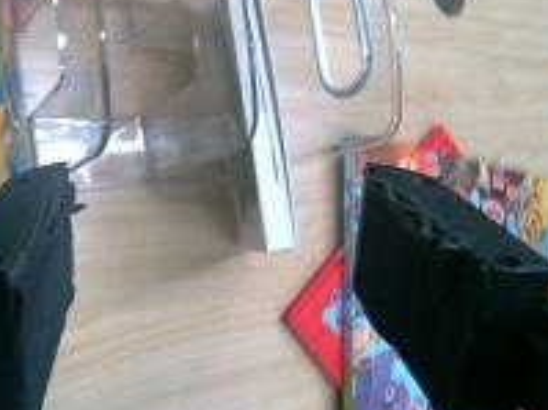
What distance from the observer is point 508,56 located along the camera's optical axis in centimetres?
67.1

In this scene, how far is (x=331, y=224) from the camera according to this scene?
49.4 cm

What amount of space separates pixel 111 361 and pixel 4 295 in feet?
1.046

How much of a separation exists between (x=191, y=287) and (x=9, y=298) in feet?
1.128

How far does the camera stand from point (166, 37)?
41.9 cm

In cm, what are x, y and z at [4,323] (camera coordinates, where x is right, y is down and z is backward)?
(-3.3, 1.5, -7.0)

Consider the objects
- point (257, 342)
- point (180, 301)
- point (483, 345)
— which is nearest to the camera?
point (483, 345)

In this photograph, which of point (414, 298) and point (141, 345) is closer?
point (414, 298)

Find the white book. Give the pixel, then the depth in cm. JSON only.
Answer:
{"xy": [257, 119], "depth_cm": 29.8}

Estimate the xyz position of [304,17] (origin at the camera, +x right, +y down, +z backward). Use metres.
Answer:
(0.018, -0.122, -0.401)

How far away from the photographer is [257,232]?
12.73 inches

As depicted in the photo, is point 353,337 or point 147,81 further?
point 353,337

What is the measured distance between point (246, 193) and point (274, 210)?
2.9cm

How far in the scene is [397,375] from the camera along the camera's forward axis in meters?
0.488

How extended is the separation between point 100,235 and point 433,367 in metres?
0.314

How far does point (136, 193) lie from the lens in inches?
15.40

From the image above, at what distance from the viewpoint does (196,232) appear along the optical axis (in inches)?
16.37

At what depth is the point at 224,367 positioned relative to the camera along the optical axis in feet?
1.369
